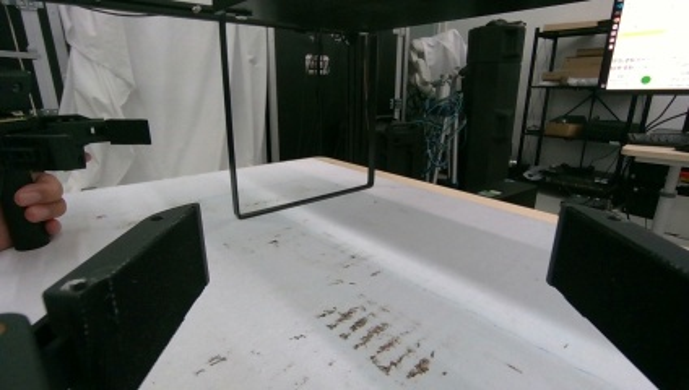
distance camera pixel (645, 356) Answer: ~0.07 meters
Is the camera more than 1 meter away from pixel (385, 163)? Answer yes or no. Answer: Yes
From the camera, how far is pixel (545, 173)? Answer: ~2.73 meters
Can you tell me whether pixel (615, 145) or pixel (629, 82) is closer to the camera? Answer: Pixel (629, 82)
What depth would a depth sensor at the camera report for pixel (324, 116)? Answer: ~2.18 meters
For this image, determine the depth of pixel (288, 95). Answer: ~2.02 meters
